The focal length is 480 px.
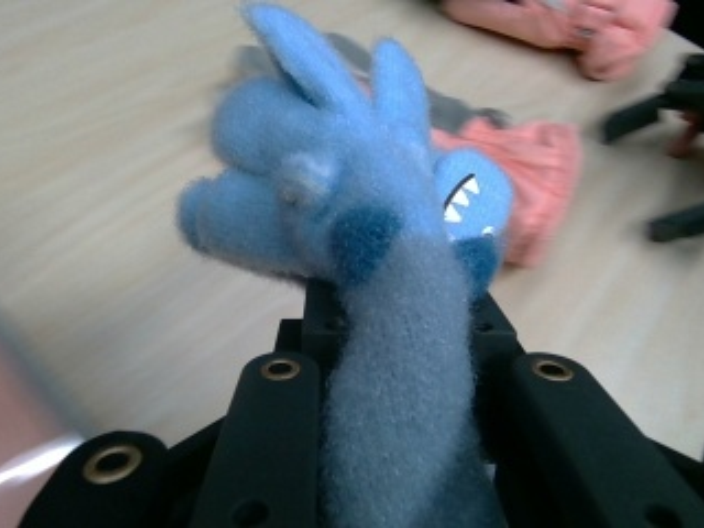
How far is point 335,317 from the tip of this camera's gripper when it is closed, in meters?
0.030

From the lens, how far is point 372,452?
0.066 meters

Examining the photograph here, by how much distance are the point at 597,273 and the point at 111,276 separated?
0.894 feet

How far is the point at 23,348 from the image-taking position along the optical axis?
0.206 metres

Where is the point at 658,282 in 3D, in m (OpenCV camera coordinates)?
(0.190, 0.012, 0.296)

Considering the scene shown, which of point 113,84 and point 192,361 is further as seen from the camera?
point 113,84

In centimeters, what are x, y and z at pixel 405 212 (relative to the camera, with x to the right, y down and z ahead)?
(1.0, -0.9, 8.6)

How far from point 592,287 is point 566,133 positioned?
9.2 centimetres

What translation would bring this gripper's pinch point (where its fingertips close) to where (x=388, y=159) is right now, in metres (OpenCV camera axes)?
(-0.001, -0.027, -0.023)

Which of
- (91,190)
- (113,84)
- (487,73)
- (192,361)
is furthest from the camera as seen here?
(487,73)

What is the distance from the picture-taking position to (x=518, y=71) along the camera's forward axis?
384mm

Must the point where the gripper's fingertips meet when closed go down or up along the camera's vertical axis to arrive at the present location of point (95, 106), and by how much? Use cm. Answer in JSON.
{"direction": "up", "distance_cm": 10.1}

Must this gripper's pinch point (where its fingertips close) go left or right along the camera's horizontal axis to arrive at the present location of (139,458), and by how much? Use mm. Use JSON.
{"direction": "left", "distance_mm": 34}

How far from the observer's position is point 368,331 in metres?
0.078

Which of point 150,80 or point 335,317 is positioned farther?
point 150,80

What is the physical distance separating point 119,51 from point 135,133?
0.075 meters

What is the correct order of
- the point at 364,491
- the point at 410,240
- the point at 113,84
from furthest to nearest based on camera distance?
the point at 113,84, the point at 410,240, the point at 364,491

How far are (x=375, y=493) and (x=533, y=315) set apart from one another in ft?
0.739

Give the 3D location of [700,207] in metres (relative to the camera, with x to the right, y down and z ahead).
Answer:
(0.215, -0.035, 0.295)

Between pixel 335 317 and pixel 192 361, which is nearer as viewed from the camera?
pixel 335 317

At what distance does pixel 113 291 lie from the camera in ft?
0.744

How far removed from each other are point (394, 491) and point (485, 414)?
2.2cm

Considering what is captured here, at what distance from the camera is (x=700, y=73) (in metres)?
0.327

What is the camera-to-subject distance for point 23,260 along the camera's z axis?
0.742ft

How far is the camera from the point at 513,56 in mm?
394

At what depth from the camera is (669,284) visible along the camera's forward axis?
297 mm
